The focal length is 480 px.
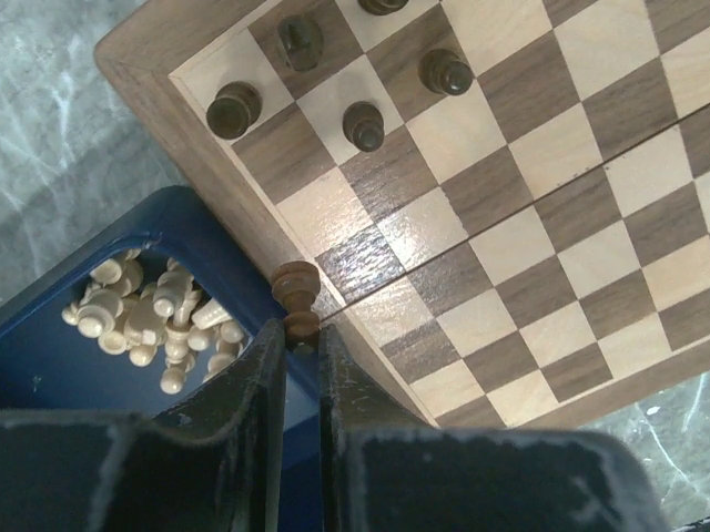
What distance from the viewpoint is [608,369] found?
10.10 inches

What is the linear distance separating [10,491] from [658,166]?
235 mm

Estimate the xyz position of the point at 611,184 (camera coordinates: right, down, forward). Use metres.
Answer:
(0.107, -0.034, 0.206)

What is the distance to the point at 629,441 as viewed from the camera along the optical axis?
0.321 metres

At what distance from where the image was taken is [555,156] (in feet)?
0.651

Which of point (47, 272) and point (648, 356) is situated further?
point (648, 356)

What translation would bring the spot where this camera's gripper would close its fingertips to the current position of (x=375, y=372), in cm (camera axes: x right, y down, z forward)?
(2.5, 3.6, 9.5)

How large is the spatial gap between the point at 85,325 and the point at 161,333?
34 mm

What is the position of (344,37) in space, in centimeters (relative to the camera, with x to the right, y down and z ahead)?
(-0.4, -8.2, 17.1)

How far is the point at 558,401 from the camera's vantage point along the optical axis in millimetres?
265

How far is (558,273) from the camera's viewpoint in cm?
22.5

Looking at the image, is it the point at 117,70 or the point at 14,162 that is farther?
the point at 14,162

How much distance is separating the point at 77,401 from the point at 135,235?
6.23 inches

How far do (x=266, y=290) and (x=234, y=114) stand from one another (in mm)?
85

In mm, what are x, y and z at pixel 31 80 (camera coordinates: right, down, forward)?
(-134, -77, 189)

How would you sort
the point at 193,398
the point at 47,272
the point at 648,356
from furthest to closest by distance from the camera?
the point at 648,356
the point at 47,272
the point at 193,398

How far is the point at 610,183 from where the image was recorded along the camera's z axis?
0.676ft

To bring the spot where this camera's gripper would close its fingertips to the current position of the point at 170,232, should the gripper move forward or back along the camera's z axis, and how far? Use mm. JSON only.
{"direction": "forward", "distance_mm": 23}

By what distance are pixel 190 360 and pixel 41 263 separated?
8.8cm

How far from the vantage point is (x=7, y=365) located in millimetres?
252

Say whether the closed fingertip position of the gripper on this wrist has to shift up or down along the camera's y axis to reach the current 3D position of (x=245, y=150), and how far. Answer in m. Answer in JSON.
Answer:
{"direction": "up", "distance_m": 0.064}

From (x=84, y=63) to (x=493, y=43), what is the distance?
161 millimetres

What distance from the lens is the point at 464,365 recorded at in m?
0.247

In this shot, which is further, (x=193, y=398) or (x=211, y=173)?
(x=211, y=173)

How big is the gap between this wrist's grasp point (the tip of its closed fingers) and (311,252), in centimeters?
6.6

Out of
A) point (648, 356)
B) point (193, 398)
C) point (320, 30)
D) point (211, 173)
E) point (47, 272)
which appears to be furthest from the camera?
point (648, 356)

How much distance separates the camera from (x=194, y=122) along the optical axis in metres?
0.180
